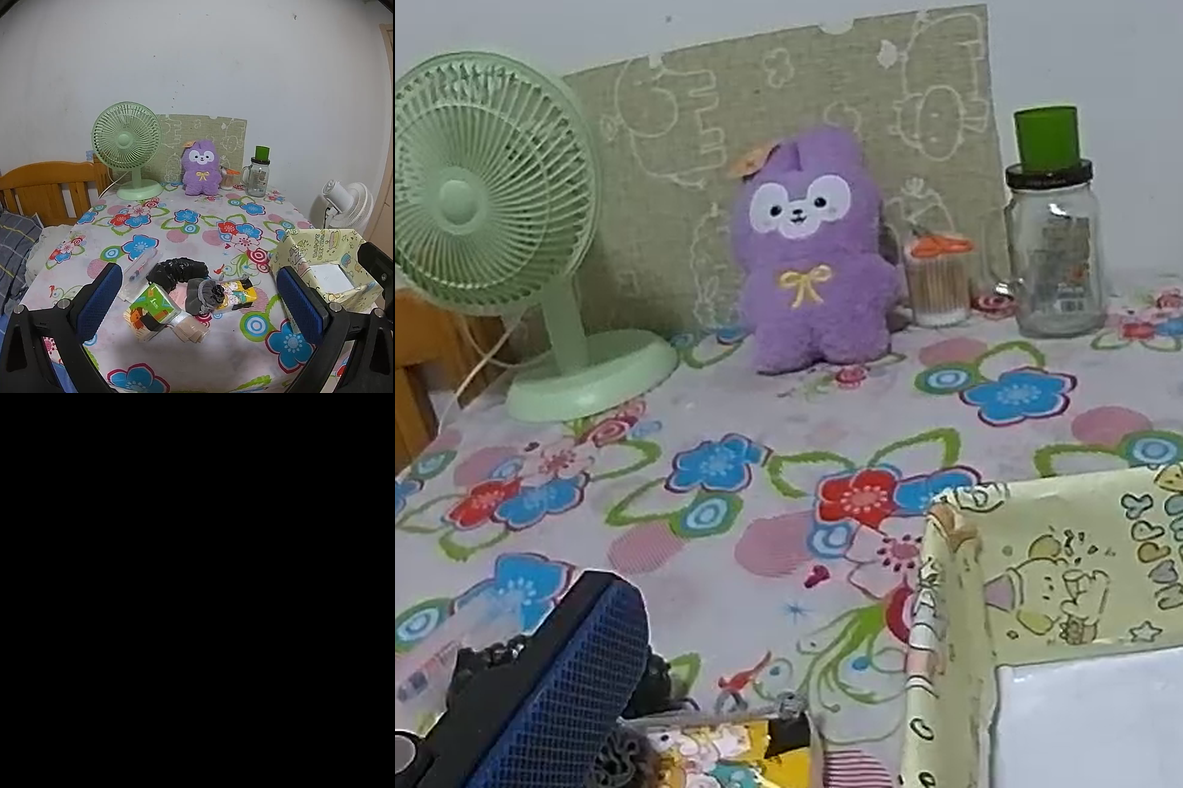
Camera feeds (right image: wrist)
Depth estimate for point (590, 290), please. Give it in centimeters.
Estimated at 85.4 centimeters.
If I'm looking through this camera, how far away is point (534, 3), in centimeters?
Roughly 73.6 centimeters from the viewpoint.
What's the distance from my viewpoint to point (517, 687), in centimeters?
That's 9.0 centimeters.
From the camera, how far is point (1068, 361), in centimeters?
It's 59.8 centimeters away.
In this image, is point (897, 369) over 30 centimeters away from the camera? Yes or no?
yes
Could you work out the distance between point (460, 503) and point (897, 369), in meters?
0.366 meters or so.
